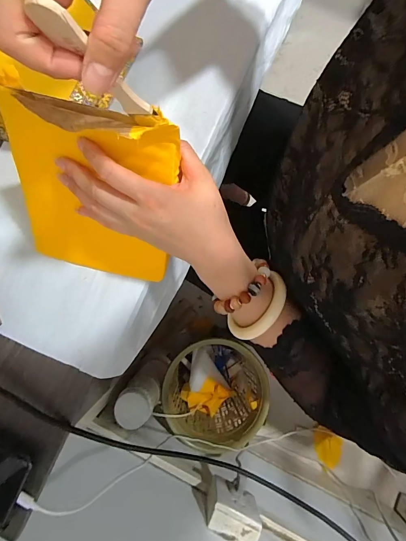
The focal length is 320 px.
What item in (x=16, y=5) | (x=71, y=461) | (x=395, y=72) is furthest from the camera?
(x=71, y=461)

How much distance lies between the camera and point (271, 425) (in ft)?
3.67

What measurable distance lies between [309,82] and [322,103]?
1.10 m

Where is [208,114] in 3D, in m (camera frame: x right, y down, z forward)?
(0.007, -0.217, 0.408)

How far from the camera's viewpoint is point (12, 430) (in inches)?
15.54

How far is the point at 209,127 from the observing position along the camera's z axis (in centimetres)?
40.7

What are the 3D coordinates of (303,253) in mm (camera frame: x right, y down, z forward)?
(87, -19, 278)

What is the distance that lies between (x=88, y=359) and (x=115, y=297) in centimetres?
7.6

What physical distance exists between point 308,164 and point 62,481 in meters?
0.59

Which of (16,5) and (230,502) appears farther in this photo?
(230,502)

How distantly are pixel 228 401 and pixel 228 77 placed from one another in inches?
34.43

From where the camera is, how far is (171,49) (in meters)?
0.41

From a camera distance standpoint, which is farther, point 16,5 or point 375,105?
point 375,105

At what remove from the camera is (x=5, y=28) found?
0.13 meters

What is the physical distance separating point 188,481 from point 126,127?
68.3 cm

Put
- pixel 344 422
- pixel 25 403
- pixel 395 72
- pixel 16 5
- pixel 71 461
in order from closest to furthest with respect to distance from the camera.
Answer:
1. pixel 16 5
2. pixel 395 72
3. pixel 344 422
4. pixel 25 403
5. pixel 71 461

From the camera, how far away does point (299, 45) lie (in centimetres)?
116.2

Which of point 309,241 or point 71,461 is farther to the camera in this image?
point 71,461

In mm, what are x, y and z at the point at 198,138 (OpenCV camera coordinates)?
(-6, -181, 406)

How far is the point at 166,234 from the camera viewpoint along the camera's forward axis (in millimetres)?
281

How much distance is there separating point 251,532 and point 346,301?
54.7 cm

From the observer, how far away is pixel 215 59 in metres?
0.41

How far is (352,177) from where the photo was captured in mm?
247
